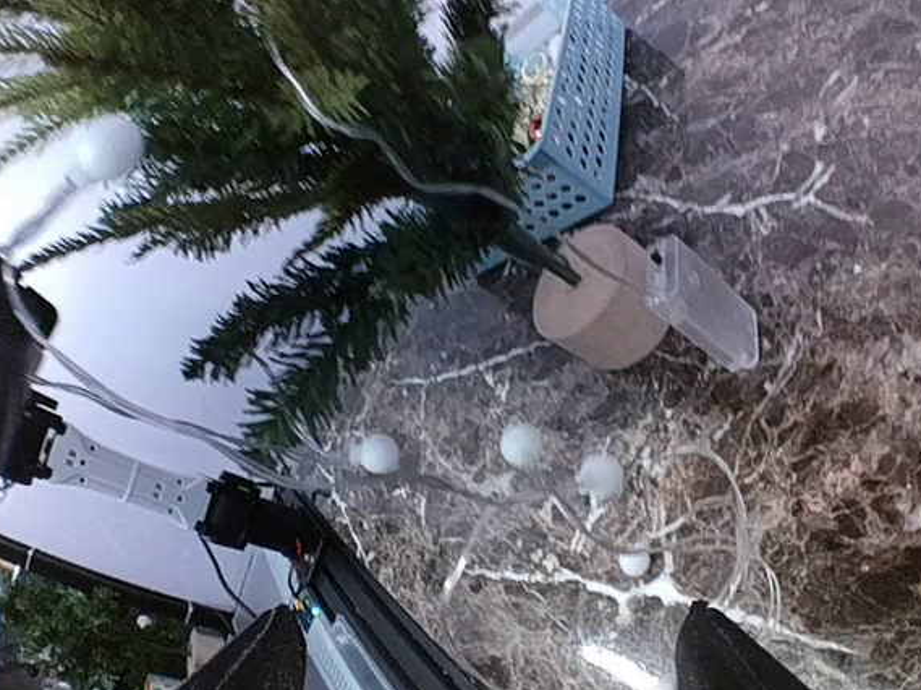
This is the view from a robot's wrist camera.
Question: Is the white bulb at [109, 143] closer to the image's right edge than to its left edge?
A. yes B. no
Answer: B.

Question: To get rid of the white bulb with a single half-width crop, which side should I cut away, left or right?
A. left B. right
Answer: A.

